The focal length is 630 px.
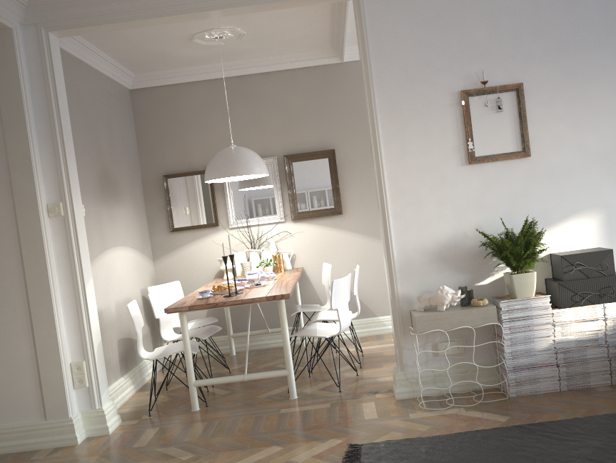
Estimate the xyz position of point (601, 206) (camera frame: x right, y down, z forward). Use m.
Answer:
(1.88, -0.16, 4.00)

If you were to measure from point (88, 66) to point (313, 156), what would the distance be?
216cm

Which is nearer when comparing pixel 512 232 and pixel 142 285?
pixel 512 232

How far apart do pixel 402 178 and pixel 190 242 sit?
286 cm

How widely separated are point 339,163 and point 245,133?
96 cm

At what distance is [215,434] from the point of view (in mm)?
3842

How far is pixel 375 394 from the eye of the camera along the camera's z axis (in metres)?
4.22

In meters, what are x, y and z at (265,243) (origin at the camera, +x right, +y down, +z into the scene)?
(-0.41, 0.12, 6.22)

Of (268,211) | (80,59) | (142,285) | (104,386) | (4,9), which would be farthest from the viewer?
(268,211)

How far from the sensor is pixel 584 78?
3977 millimetres

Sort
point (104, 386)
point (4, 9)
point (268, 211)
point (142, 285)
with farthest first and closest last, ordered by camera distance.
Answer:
point (268, 211), point (142, 285), point (104, 386), point (4, 9)

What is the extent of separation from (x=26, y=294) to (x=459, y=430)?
2.75 m

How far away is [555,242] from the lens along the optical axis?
4016mm

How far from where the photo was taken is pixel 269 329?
609cm

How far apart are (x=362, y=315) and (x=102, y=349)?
8.92ft

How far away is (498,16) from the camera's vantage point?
3985 millimetres

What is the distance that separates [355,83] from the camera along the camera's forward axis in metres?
6.14

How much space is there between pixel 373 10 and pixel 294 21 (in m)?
1.19

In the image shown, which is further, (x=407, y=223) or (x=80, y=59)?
(x=80, y=59)

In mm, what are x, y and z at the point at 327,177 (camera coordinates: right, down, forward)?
(189, -525, 6174)

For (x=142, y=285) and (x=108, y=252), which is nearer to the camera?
(x=108, y=252)

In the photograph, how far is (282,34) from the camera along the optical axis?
5383mm

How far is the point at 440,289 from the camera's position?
3.81 meters
